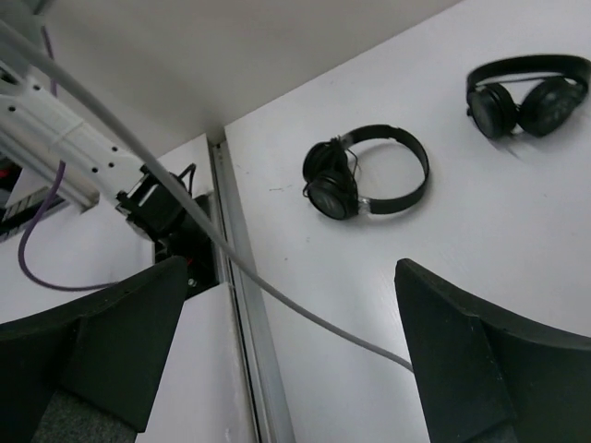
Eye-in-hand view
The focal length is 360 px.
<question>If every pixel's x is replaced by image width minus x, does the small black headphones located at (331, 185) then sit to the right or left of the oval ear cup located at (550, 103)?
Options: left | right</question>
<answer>right</answer>
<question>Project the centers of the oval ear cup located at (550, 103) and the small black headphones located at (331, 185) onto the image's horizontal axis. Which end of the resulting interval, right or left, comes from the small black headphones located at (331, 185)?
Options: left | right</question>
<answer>left</answer>
